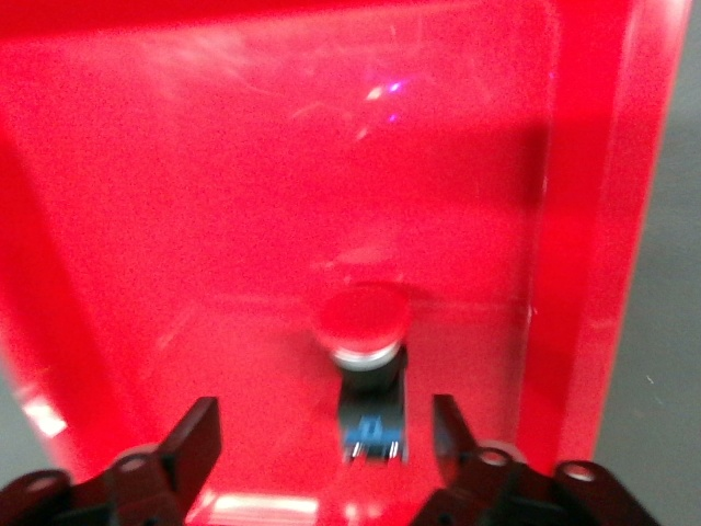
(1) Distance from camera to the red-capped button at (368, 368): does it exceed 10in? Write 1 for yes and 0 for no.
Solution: 0
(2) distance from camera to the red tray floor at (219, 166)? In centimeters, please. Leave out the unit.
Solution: 17.5
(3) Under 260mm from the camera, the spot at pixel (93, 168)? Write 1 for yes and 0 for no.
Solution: 1
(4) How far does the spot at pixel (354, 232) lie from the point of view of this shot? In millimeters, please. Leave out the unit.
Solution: 182
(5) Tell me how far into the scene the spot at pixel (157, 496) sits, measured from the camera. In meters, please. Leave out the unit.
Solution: 0.089
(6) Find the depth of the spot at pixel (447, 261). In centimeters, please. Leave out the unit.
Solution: 18.3
